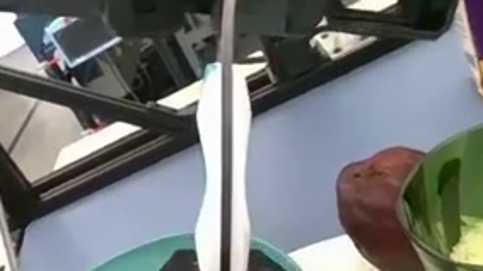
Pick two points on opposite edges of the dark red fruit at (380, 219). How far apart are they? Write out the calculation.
Physical span ≈ 6.8 cm
Edges: (380, 150), (380, 270)
Span in pixels = 270 - 150 = 120 px
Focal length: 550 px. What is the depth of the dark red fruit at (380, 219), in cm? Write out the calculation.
Depth = focal length * physical span / span in pixels = 550 * 6.8 / 120 = 31.2 cm
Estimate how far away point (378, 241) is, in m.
0.302
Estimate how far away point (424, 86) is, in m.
0.478
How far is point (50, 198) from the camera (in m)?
0.666
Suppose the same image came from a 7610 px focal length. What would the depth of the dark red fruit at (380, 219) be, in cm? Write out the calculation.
Depth = focal length * physical span / span in pixels = 7610 * 6.8 / 120 = 431.2 cm
